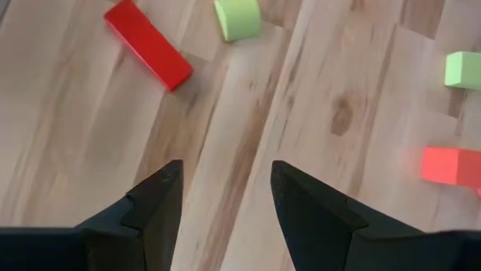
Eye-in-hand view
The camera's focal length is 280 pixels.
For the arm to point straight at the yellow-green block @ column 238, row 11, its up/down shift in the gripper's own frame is 6.5 cm up.
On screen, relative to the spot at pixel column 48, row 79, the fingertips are lower.
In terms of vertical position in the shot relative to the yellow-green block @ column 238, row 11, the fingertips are further down.
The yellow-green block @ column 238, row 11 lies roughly 15.3 cm from the fingertips.
